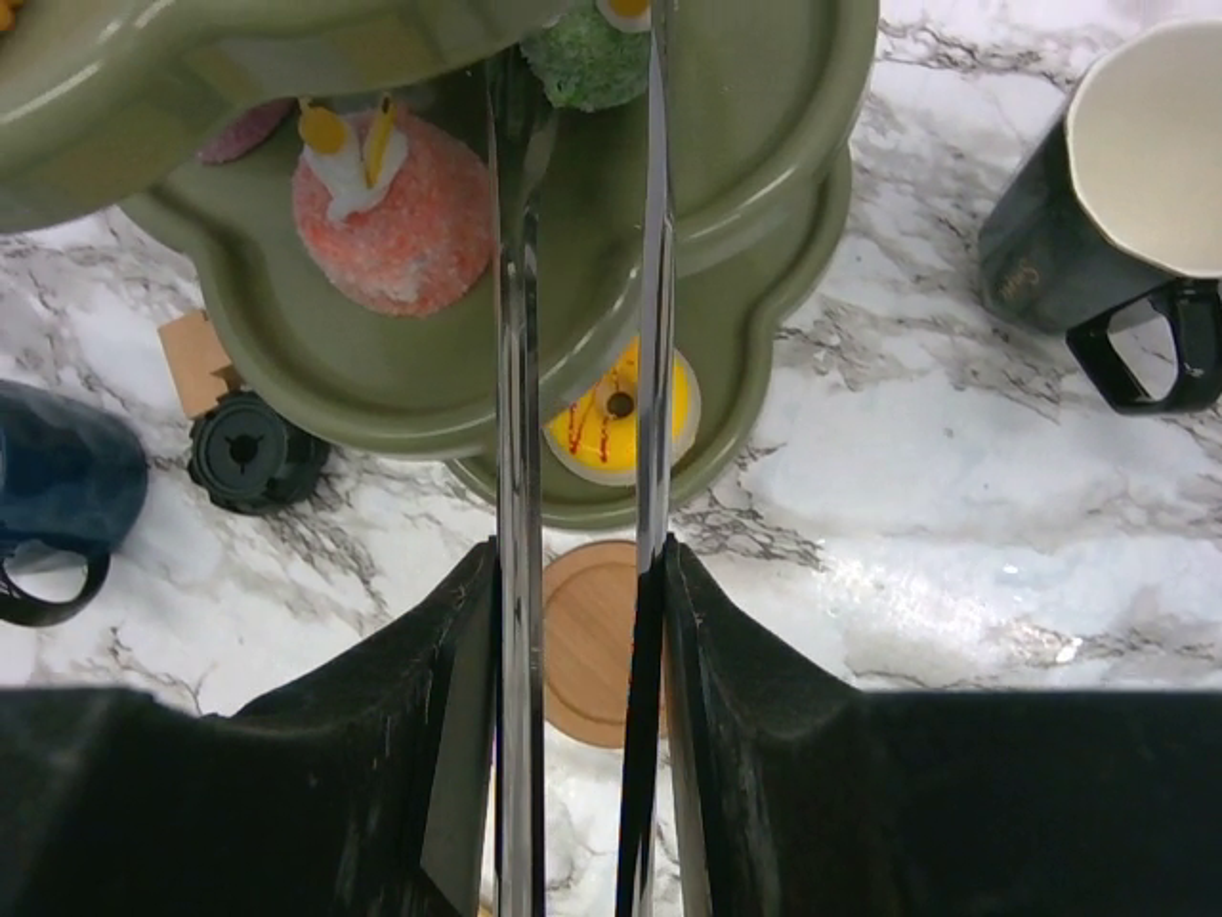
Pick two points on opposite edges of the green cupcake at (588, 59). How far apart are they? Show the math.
Physical size ≈ 2.6 cm
Endpoints: (545, 84), (638, 31)
Size in the image = √((638 − 545)² + (84 − 31)²) = 107 px
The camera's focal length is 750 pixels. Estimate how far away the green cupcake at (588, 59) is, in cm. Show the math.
Depth = focal length × physical size / size in the image = 750 × 2.6 / 107 = 18.2 cm
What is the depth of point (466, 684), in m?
0.105
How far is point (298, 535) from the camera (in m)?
0.358
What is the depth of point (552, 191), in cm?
20.5
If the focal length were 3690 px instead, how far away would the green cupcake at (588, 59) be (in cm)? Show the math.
Depth = focal length × physical size / size in the image = 3690 × 2.6 / 107 = 89.7 cm
